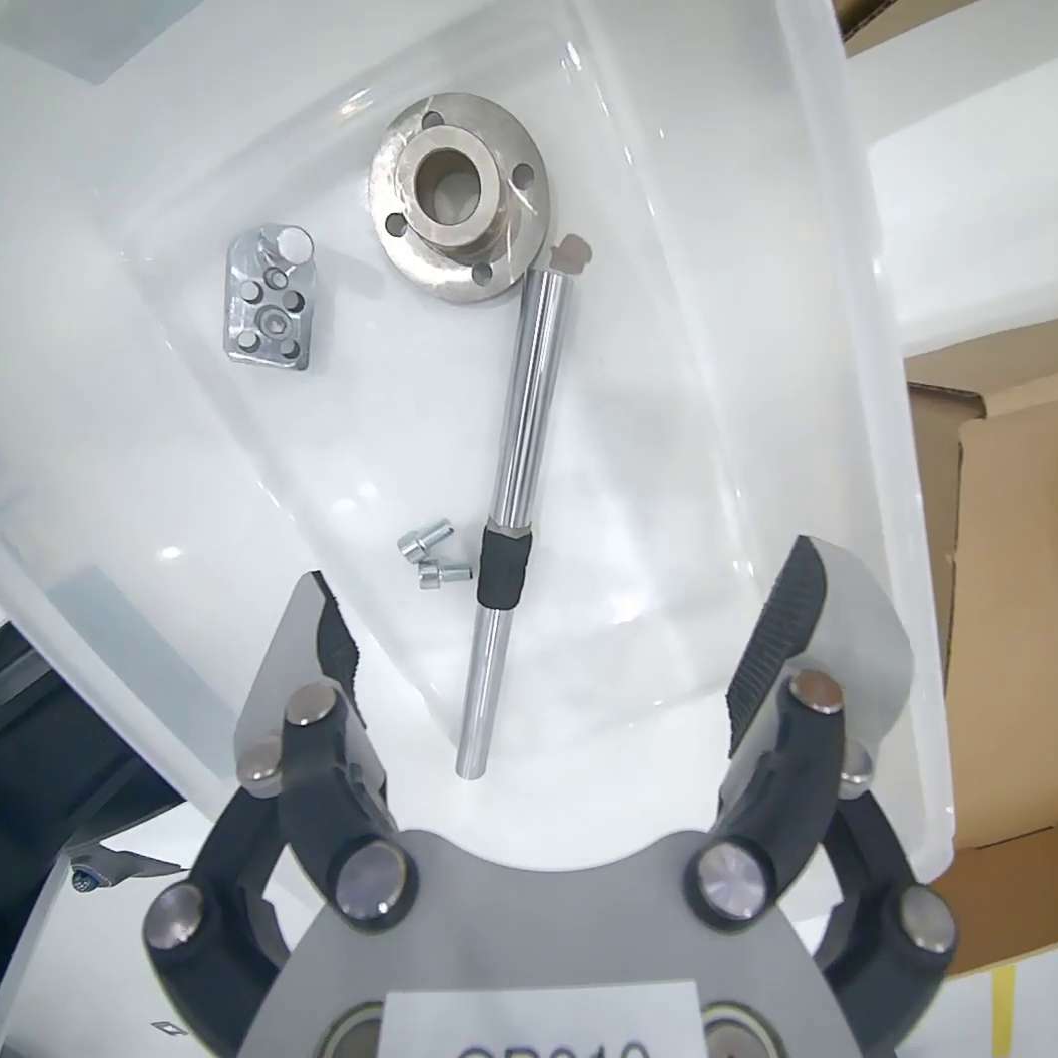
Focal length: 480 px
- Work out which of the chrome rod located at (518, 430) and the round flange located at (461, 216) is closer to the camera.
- the round flange
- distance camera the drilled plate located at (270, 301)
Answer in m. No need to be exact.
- 0.16m
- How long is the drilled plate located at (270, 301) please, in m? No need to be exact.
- 0.05m
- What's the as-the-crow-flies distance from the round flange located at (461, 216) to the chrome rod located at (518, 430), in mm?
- 72mm
